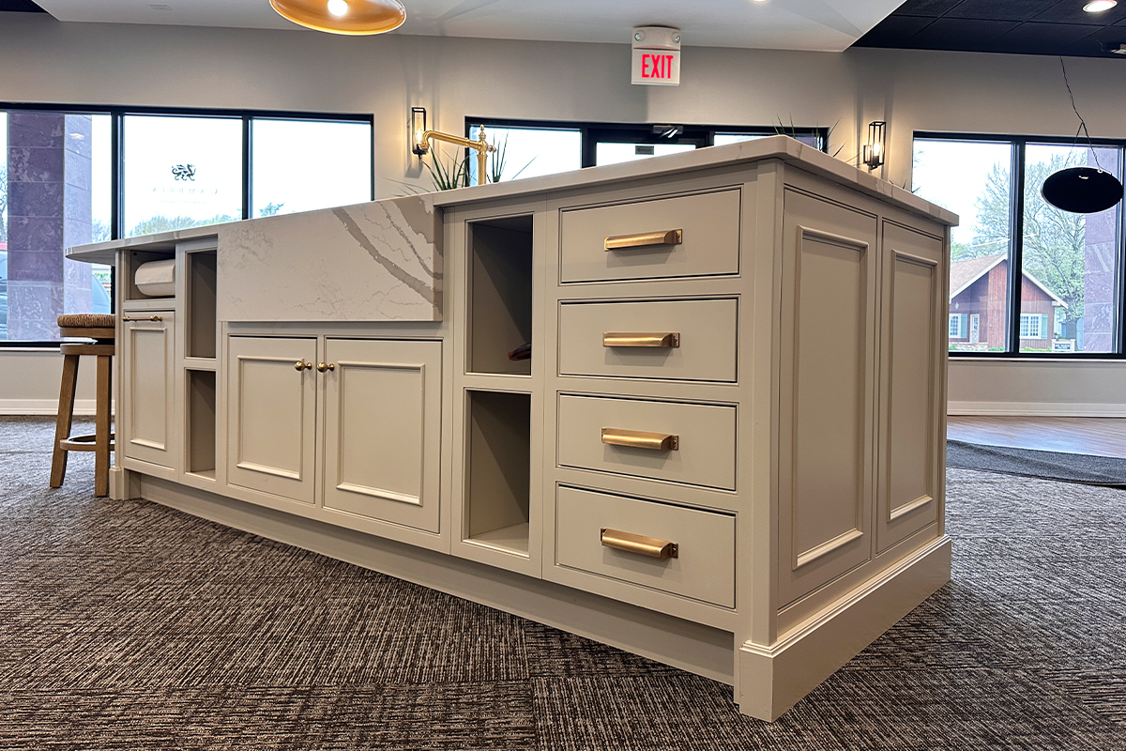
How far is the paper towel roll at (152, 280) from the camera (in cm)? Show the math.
Endpoints: (134, 277), (174, 277)
Real size ~ 13.0 cm
Apparent size = 174 - 134 = 40 px
Focal length ~ 730 px
Distance from the camera = focal length * real size / apparent size = 730 * 13.0 / 40 = 237.2 cm
